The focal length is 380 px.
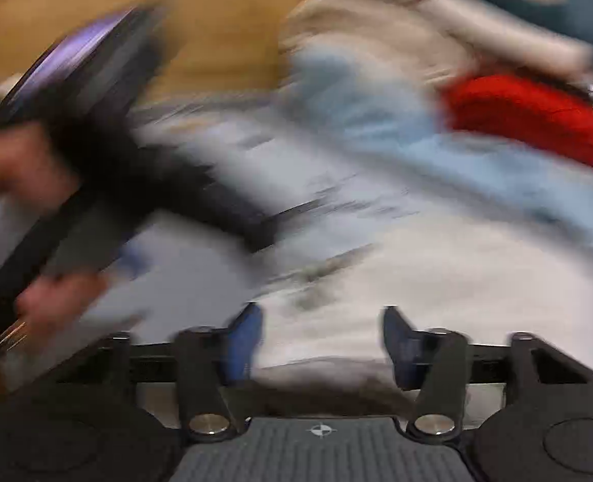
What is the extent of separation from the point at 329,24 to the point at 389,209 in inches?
33.55

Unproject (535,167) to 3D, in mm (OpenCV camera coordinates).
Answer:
(524, -159, 717)

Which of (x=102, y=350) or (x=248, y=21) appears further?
(x=248, y=21)

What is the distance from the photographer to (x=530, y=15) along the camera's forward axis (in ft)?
2.67

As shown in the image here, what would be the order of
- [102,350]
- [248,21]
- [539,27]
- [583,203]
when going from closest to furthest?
[102,350], [583,203], [539,27], [248,21]

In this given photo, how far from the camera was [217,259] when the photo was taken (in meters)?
0.40

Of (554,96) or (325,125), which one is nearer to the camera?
(554,96)

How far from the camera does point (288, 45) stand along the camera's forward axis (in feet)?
4.03

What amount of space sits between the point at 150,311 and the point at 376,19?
1052 mm

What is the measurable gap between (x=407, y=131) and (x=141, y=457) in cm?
96.6

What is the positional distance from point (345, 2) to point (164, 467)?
1.29 m

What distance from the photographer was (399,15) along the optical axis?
95.2 cm

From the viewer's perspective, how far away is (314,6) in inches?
44.00

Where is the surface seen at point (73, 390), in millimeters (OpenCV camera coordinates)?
(-44, 30, 62)

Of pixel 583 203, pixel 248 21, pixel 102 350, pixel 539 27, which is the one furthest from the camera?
pixel 248 21

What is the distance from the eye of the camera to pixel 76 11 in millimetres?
648

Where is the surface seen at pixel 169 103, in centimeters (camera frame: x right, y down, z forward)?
(-35.7, -37.6, 98.0)

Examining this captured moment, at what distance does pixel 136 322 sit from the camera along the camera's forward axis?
0.30 meters

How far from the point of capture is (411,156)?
857 millimetres

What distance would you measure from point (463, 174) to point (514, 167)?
12.4 centimetres

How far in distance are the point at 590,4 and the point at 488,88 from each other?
1307mm

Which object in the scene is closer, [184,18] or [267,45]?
[184,18]

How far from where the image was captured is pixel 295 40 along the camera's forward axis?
1207 mm
